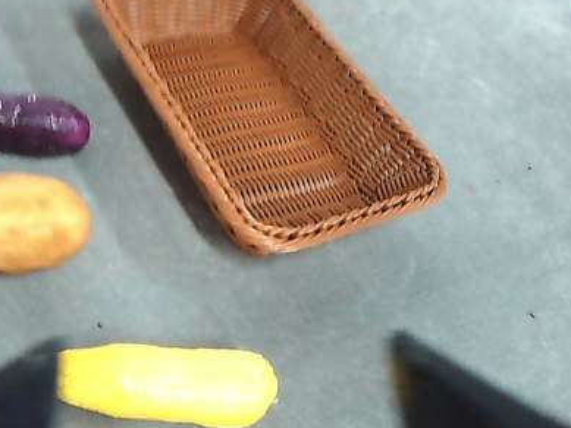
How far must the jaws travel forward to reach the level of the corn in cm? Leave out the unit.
19.8
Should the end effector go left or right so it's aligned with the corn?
left
